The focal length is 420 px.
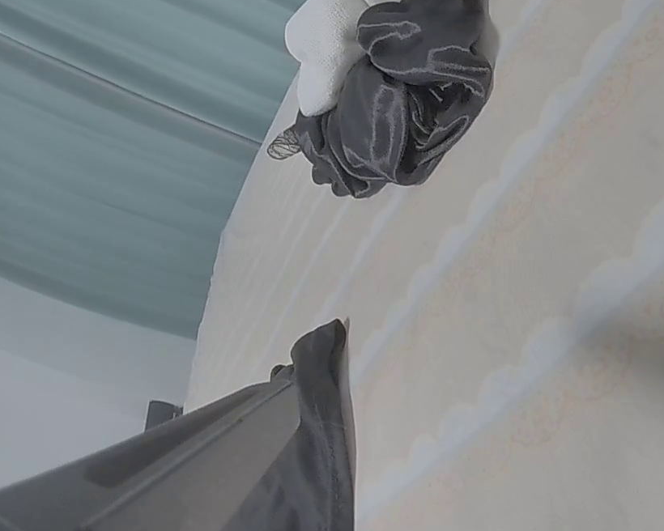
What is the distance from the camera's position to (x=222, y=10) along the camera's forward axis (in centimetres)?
143.7

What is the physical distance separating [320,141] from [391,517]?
0.912 feet

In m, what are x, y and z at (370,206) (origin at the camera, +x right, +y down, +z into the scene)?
(0.028, -0.043, 0.315)

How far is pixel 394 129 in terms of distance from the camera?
24.2cm

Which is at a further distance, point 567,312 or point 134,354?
point 134,354

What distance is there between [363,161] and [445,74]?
87mm

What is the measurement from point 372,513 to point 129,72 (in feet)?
6.13

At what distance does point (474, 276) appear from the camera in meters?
0.18

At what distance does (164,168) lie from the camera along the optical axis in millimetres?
1962

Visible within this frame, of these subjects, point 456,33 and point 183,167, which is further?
point 183,167

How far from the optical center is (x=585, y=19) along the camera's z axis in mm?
137

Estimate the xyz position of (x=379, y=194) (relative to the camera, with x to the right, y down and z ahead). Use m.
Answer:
(0.033, -0.050, 0.303)

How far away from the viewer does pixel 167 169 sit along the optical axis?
6.455 ft

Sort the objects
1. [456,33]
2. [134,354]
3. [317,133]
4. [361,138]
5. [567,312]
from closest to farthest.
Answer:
[567,312] → [456,33] → [361,138] → [317,133] → [134,354]

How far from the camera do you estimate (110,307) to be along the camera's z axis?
8.830 feet

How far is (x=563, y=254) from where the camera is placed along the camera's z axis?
0.426 feet

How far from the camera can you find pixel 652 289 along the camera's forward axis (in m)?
0.10

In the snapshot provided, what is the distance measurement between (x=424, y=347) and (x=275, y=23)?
159.9cm

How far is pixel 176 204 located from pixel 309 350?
6.573 ft

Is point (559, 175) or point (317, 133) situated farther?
point (317, 133)

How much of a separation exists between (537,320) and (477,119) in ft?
0.39

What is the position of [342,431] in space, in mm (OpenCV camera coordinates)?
(3, 99, 256)

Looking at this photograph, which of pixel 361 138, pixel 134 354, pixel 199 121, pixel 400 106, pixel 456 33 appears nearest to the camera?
pixel 456 33
